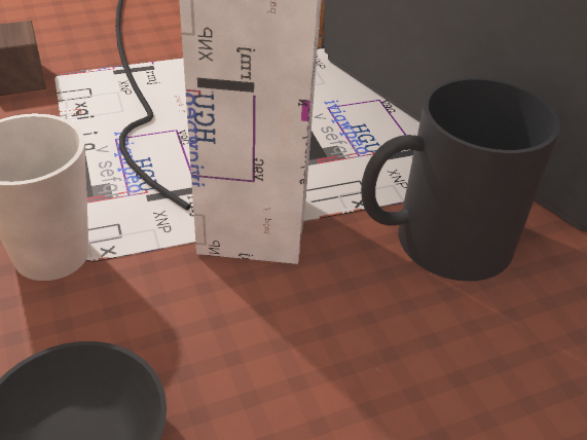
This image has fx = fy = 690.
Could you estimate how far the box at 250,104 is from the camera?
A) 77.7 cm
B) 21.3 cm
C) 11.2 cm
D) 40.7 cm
D
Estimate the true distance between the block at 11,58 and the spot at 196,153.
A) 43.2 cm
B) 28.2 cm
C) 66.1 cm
B
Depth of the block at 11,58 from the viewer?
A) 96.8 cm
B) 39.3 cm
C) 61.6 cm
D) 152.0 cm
C
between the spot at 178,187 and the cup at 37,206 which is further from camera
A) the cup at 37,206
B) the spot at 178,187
B
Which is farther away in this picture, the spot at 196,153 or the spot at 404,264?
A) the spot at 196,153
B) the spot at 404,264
B
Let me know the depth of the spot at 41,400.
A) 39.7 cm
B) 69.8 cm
A
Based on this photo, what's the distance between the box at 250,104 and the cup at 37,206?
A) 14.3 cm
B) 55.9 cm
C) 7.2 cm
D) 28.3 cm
A
